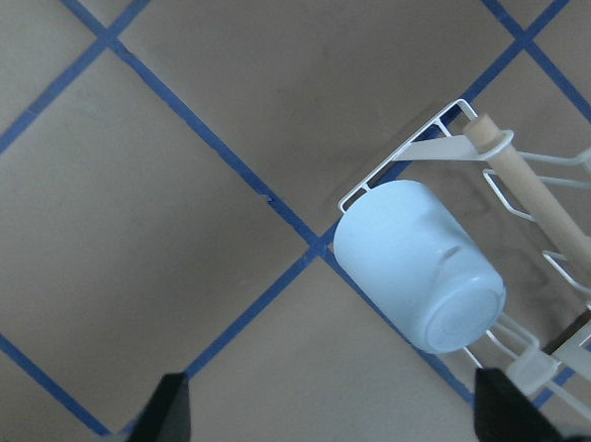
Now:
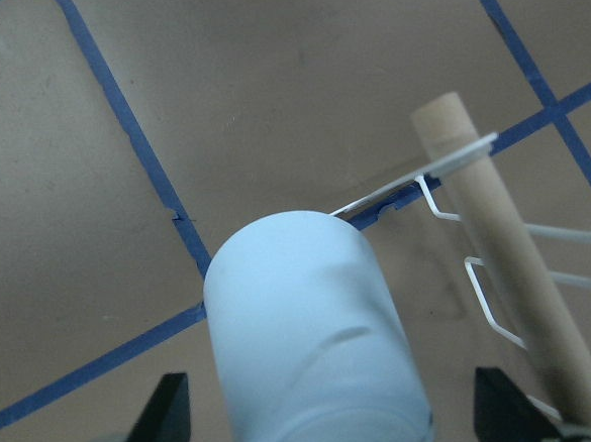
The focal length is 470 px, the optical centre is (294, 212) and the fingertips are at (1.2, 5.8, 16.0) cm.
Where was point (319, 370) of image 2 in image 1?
[443, 276]
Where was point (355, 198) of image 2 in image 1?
[393, 148]
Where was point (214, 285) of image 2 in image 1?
[346, 246]
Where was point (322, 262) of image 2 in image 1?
[417, 214]
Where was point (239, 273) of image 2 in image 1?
[365, 233]
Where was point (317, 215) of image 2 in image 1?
[399, 185]
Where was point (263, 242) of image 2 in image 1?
[374, 211]
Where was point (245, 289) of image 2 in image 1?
[376, 244]
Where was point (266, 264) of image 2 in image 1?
[383, 226]
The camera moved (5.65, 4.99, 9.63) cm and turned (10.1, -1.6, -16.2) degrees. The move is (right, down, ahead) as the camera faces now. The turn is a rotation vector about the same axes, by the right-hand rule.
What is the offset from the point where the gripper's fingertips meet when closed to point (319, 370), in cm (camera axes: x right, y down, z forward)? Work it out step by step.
Match in image 1: (443, 276)
Lens distortion: small
With the camera's turn undone = (443, 276) rotated by (-10.1, 1.6, 16.2) degrees = (428, 407)
Shift in x = 428 - 319 = 109 px
Pixels from centre = 428 - 294 = 134 px
Depth = (focal length * move right - pixels from centre * move ahead) / shift = (470 * 5.65 - 134 * 9.63) / 109 = (2655.5 - 1290.42) / 109 = 1365.08 / 109 = 12.5 cm
Right of the camera = (x - centre x) * depth / focal length = (319 - 294) * 12.5 / 470 = 0.7 cm
Down from the camera = (y - centre y) * depth / focal length = (370 - 212) * 12.5 / 470 = 4.2 cm
From the fingertips = (right, down, depth) - fingertips = (0.7, 4.2, 12.5) - (1.2, 5.8, 16.0) = (-0.5, -1.6, -3.5) cm
Between the fingers? no
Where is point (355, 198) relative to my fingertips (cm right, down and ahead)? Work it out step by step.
Match in image 1: (393, 148)
Lens distortion: small
With the camera's turn undone = (393, 148) rotated by (-10.1, 1.6, 16.2) degrees = (409, 262)
Shift in y = 262 - 198 = 64 px
Pixels from centre = 262 - 212 = 50 px
Depth = (focal length * move down - pixels from centre * move ahead) / shift = (470 * 4.99 - 50 * 9.63) / 64 = (2345.3 - 481.5) / 64 = 1863.8 / 64 = 29.1 cm
Right of the camera = (x - centre x) * depth / focal length = (355 - 294) * 29.1 / 470 = 3.8 cm
Down from the camera = (y - centre y) * depth / focal length = (198 - 212) * 29.1 / 470 = -0.9 cm
From the fingertips = (right, down, depth) - fingertips = (3.8, -0.9, 29.1) - (1.2, 5.8, 16.0) = (2.6, -6.7, 13.1) cm
Between the fingers? no
